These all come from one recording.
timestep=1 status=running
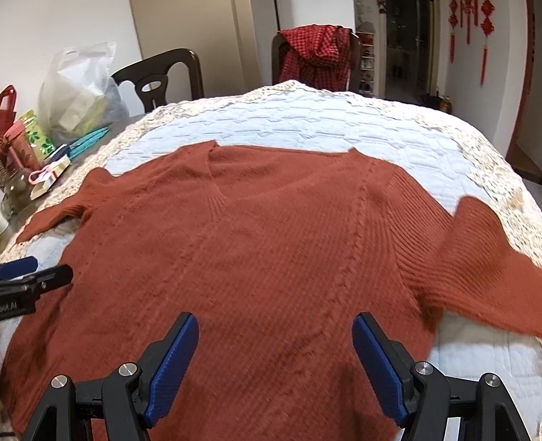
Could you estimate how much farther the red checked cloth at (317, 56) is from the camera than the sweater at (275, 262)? The red checked cloth at (317, 56) sits 618 mm further back.
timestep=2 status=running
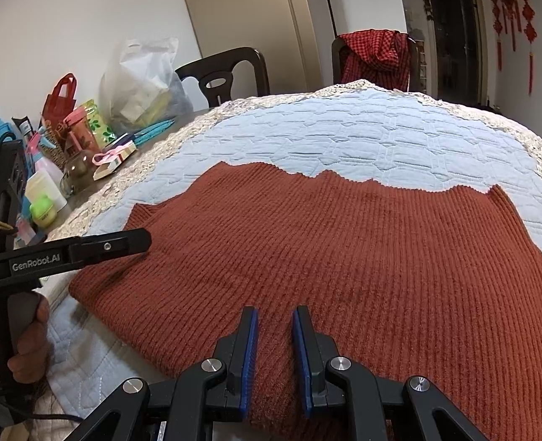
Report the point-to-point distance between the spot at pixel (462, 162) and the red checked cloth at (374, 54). ~787 mm
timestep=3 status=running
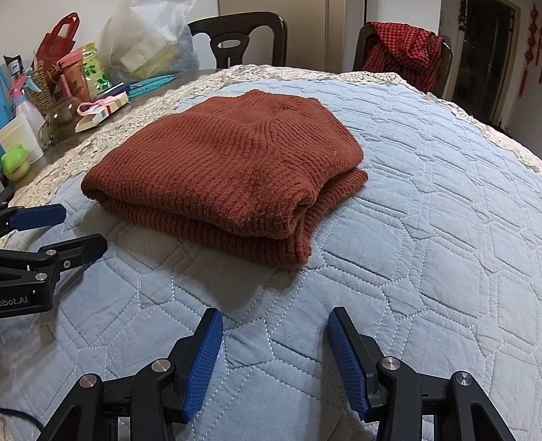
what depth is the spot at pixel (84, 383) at About 55 mm.
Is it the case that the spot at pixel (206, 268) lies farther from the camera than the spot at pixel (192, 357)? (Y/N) Y
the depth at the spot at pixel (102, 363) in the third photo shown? The camera is 98 mm from the spot at pixel (102, 363) in the third photo shown.
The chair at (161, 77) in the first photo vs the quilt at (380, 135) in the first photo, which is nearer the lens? That's the quilt.
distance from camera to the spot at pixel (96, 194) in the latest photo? It's about 165 mm away.
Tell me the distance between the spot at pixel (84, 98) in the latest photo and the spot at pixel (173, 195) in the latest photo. 719 mm or so.
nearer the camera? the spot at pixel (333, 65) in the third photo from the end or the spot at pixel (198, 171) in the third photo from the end The spot at pixel (198, 171) in the third photo from the end is the nearer one.
